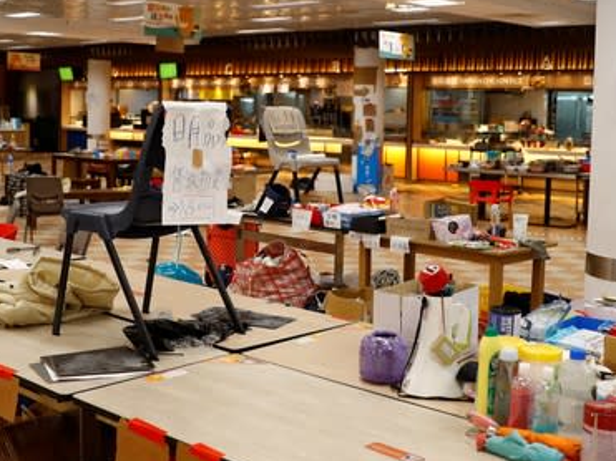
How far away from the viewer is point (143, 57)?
78.9ft

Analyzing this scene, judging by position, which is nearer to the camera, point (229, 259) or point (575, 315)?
point (575, 315)

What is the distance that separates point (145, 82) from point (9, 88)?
7.92 metres

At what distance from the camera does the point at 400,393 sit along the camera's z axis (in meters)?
2.62

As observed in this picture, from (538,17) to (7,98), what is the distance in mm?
21779

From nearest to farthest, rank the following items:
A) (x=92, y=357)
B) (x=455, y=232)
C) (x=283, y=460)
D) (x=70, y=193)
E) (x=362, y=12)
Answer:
1. (x=283, y=460)
2. (x=92, y=357)
3. (x=455, y=232)
4. (x=70, y=193)
5. (x=362, y=12)

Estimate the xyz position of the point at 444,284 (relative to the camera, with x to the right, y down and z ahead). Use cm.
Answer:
(45, 18, 291)

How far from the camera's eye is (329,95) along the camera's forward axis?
71.2 ft

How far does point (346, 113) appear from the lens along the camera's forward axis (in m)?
21.5

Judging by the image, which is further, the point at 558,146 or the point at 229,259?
the point at 558,146

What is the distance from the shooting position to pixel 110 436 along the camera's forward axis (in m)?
3.18

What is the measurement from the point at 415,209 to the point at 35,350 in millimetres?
12239

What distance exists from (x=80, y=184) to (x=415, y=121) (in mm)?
8618

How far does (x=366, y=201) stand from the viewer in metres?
7.21

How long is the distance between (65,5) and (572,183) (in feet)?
34.7

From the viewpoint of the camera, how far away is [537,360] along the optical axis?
2328 millimetres

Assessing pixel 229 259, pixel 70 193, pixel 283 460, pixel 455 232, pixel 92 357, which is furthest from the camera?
pixel 70 193

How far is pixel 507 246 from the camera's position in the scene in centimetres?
618

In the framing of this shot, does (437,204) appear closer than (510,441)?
No

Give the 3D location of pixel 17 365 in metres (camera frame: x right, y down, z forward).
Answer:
(-0.92, 0.43, 2.76)

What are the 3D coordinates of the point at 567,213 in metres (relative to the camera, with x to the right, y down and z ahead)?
(4.60, -0.33, 15.63)

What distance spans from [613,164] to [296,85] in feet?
55.3

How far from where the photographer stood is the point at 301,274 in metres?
5.84
